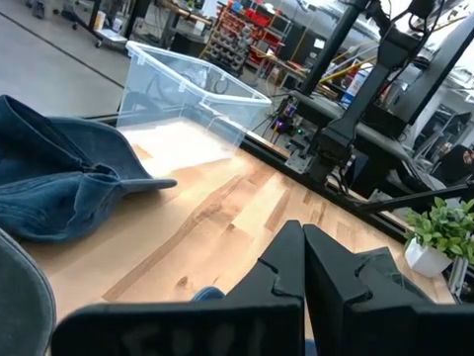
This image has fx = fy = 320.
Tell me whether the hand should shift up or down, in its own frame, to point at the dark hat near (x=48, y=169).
Down.
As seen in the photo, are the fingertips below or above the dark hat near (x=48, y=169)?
Below.
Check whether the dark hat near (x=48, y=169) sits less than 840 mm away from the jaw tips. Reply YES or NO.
YES.
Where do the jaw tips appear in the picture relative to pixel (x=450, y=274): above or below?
Above.
